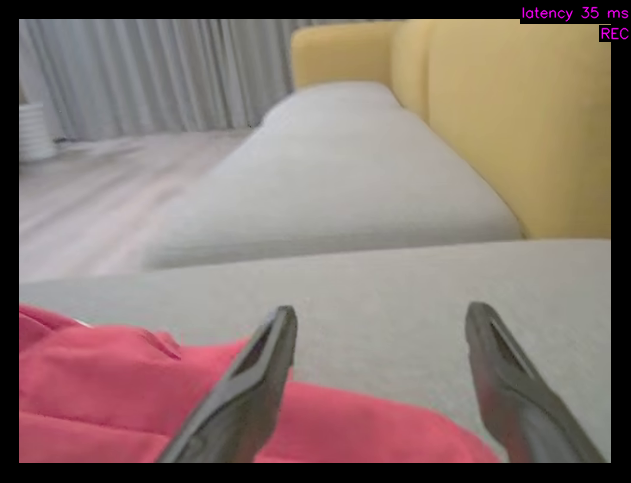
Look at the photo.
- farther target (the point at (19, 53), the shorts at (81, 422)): the point at (19, 53)
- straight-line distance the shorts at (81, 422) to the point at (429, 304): 0.23 m
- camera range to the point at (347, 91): 2.06 m
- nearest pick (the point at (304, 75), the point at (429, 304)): the point at (429, 304)
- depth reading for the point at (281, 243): 0.59 m
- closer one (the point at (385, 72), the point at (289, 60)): the point at (385, 72)
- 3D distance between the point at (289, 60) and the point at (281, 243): 3.15 m
